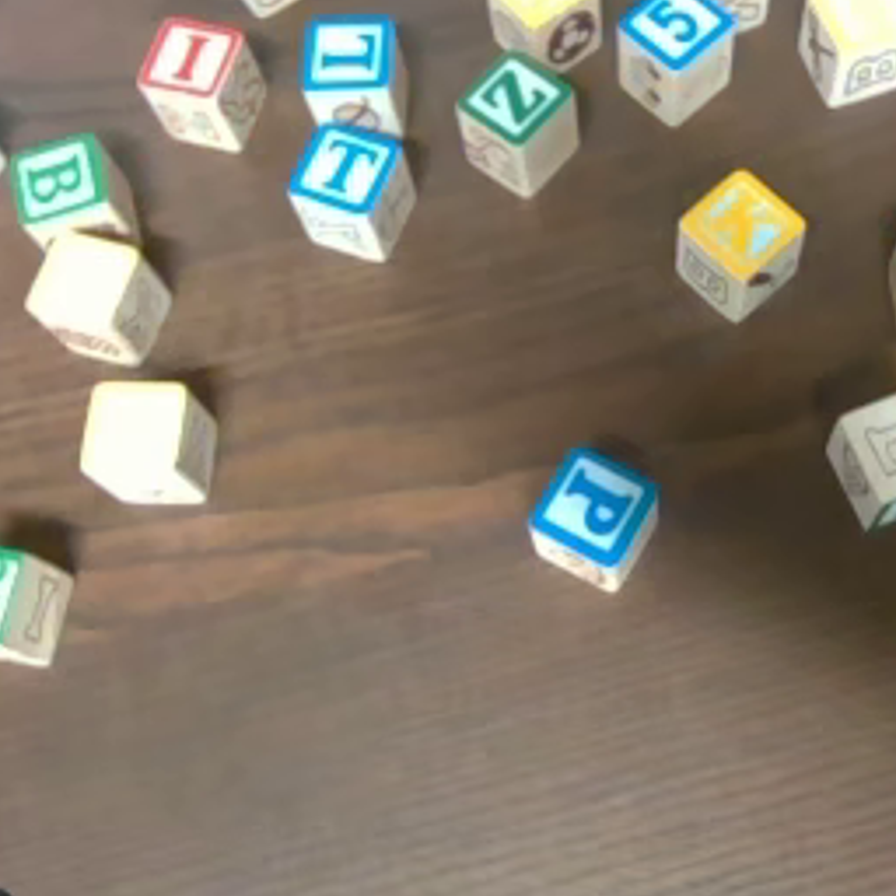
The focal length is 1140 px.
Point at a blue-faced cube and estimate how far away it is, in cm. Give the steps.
Pixel: (593, 519)
Edge pixels: (546, 490), (646, 547)
Apparent span = √((646 - 546)² + (547 - 490)²) = 115 px
True span ≈ 3.4 cm
Depth = focal length · true span / apparent span = 1140 · 3.4 / 115 = 33.7 cm
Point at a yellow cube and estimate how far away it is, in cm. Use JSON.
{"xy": [859, 29], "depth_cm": 38.4}
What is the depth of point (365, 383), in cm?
38.6
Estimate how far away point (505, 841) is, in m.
0.342
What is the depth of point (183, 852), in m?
0.345
